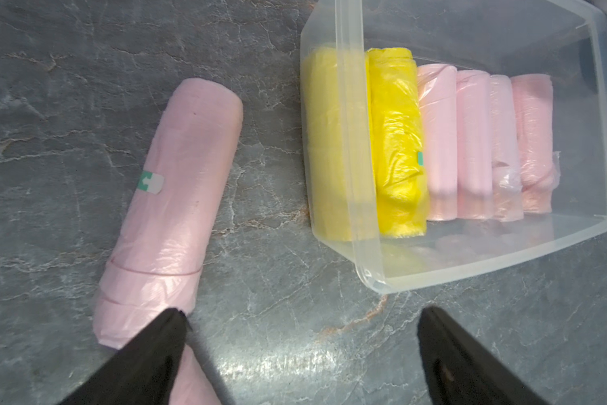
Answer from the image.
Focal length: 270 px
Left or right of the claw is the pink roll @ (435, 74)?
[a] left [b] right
b
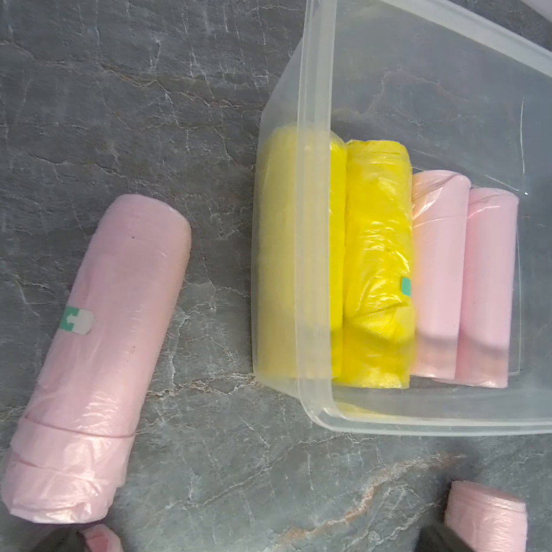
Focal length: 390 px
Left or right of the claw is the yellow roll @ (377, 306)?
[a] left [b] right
b
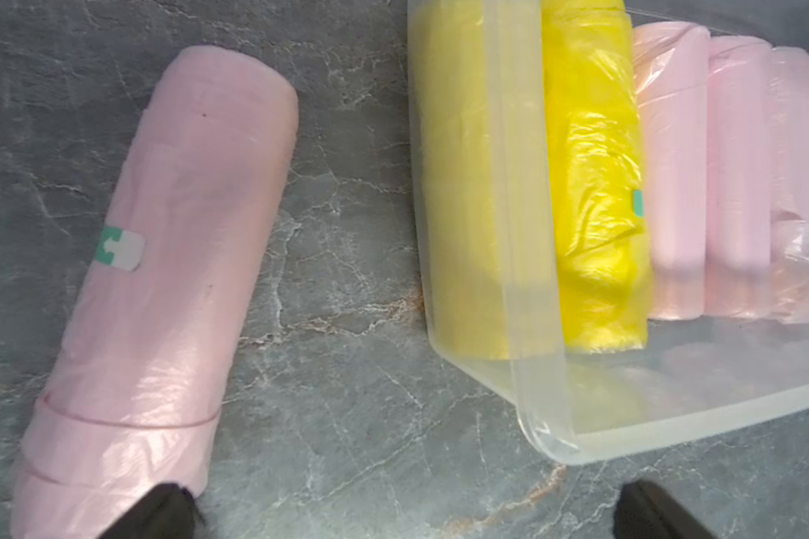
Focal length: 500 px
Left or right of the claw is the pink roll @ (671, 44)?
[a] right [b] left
a
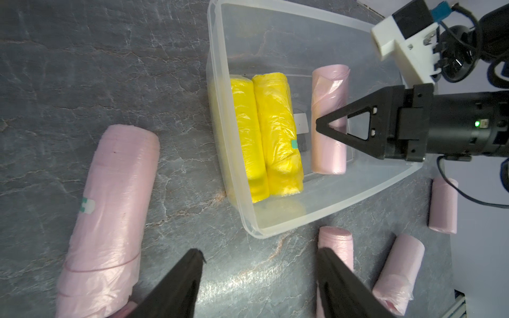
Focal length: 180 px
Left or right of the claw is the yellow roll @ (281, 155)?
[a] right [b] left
a
